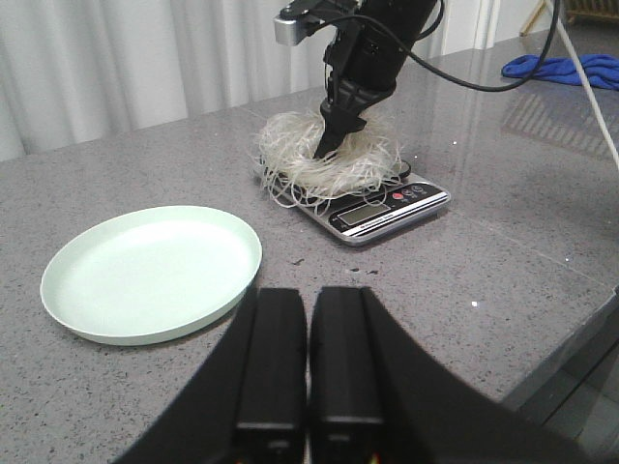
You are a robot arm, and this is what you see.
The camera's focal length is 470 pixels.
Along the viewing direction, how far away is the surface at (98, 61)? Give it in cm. 71.7 centimetres
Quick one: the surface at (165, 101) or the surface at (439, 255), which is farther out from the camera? The surface at (165, 101)
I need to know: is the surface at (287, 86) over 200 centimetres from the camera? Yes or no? No
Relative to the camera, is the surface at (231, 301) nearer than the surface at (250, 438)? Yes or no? No
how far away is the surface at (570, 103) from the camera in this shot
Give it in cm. 82.0 centimetres
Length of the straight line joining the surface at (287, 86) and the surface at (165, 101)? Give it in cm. 24.5 centimetres
